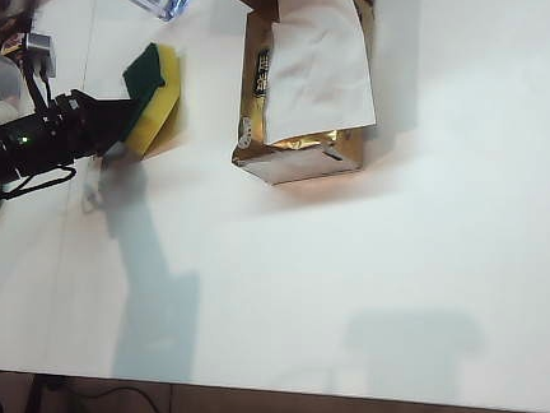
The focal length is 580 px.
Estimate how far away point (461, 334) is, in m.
0.383
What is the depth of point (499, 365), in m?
0.364
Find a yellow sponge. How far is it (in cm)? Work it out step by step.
Pixel: (162, 103)
Endpoints: (139, 155), (174, 51)
Size in the image = sqrt((174 - 139)^2 + (155 - 51)^2) = 110 px
True size ≈ 12.1 cm
Depth = focal length * true size / size in the image = 580 * 12.1 / 110 = 63.8 cm
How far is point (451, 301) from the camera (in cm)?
39.2
